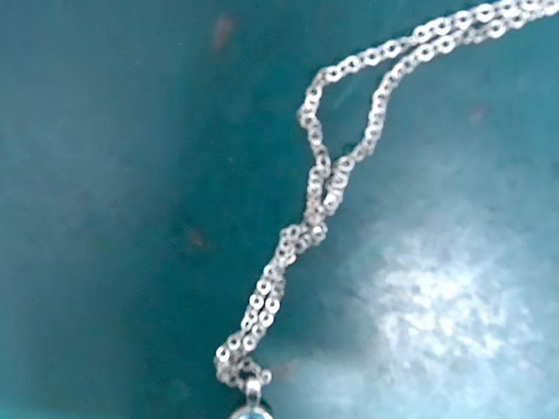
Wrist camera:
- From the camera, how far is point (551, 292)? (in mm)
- In this image, the depth of point (551, 292) is roughly 96 millimetres.
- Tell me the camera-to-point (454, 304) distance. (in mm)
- Measured from the camera, point (454, 304) is 96 millimetres away.
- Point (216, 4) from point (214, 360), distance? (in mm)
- A string stretched from point (216, 4) to point (214, 360) would measure 61 millimetres.
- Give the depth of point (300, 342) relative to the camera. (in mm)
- The distance between the lens and point (300, 342) is 98 millimetres.
